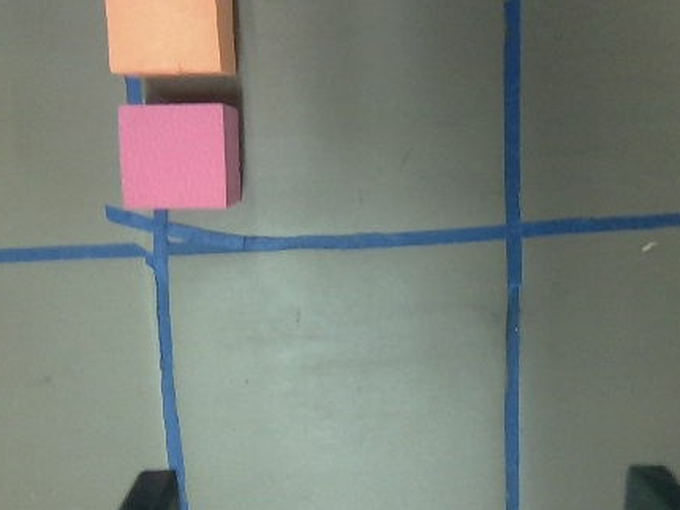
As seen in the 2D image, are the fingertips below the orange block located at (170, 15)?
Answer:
Yes.
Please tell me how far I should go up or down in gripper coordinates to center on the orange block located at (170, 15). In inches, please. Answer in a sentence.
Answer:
The up/down offset of the orange block located at (170, 15) from the tool axis, in the gripper frame, is 5 in up.
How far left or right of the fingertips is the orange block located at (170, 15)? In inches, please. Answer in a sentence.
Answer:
The side offset from the fingertips to the orange block located at (170, 15) works out to 5 in left.
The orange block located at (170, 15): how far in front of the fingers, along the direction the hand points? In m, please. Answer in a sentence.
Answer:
For the fingertips to be even with the orange block located at (170, 15), the arm must advance 0.27 m.
